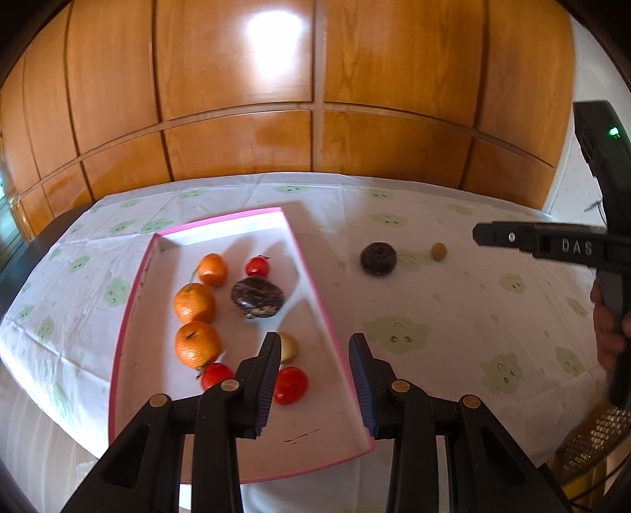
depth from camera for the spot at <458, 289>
Roughly 26.3cm from the viewpoint.
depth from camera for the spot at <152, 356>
Roughly 18.0cm from the viewpoint.
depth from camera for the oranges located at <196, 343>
Roughly 16.0cm from the viewpoint.
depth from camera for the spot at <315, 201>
Roughly 39.7cm from the viewpoint.
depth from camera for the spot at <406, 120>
Roughly 42.6cm from the viewpoint.
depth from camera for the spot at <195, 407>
Roughly 6.7cm from the viewpoint.
